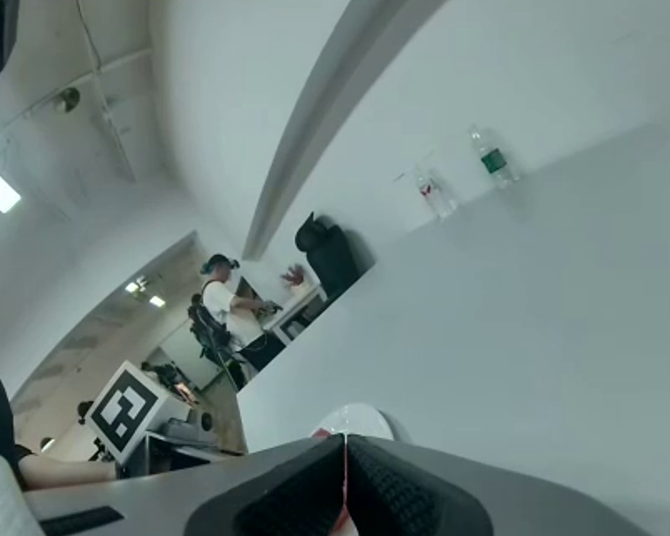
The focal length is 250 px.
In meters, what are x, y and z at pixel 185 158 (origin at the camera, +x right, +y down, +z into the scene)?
(-1.378, -1.058, 2.164)

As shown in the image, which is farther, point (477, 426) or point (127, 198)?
point (127, 198)

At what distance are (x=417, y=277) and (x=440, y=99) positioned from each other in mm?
644

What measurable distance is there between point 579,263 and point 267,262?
2.699m

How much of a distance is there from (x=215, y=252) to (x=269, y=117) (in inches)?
79.31

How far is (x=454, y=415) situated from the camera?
0.164 metres

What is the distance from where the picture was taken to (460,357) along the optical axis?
22.1 cm

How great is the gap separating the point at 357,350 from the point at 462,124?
31.52 inches

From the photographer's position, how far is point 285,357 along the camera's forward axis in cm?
71.1

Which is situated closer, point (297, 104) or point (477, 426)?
point (477, 426)

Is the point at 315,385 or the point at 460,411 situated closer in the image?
the point at 460,411

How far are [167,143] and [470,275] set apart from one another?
3018 mm

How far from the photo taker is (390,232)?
4.137 ft

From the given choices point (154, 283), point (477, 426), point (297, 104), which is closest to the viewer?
point (477, 426)

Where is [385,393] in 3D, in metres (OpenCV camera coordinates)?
(0.056, 0.137, 0.250)

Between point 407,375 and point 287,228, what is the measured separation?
1830 mm

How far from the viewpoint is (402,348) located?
12.41 inches

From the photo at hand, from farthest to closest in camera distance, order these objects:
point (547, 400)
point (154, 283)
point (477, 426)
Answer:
point (154, 283) → point (477, 426) → point (547, 400)

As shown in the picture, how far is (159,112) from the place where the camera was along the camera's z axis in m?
1.983

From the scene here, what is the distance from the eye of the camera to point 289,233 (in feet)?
6.601

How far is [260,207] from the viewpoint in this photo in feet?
5.942

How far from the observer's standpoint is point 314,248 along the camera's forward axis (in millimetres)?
1663

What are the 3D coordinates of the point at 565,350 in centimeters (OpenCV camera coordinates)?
(17.4, 5.4, 14.0)
